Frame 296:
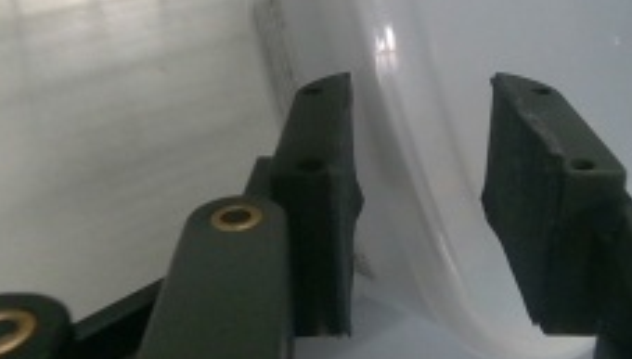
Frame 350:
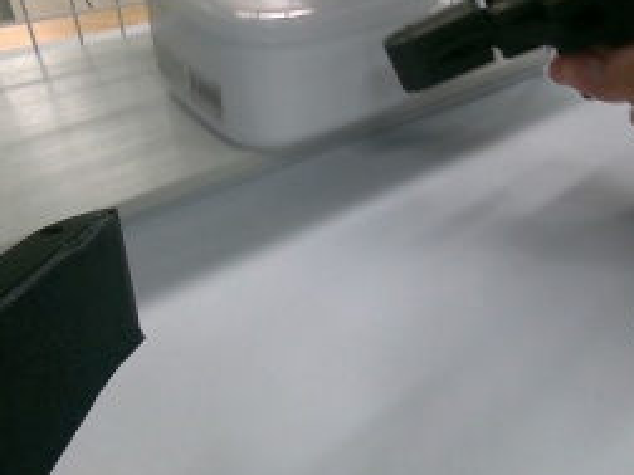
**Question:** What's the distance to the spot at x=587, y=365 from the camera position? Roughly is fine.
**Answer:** 0.20 m

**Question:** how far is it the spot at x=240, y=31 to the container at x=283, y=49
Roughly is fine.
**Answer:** 0.02 m

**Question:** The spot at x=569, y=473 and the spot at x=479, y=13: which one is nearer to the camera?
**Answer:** The spot at x=569, y=473

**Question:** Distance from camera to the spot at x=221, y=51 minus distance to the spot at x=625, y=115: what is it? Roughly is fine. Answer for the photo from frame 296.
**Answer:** 0.07 m

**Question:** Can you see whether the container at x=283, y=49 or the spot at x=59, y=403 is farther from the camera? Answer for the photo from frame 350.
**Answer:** The container at x=283, y=49

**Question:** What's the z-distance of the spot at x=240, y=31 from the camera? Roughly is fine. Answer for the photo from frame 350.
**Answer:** 0.23 m

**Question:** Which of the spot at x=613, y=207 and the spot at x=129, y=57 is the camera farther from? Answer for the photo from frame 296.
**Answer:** The spot at x=129, y=57

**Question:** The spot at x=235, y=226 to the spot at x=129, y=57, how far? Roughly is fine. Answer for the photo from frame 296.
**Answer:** 0.14 m

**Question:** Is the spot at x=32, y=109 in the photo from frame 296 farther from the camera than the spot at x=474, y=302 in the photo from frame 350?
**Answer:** No

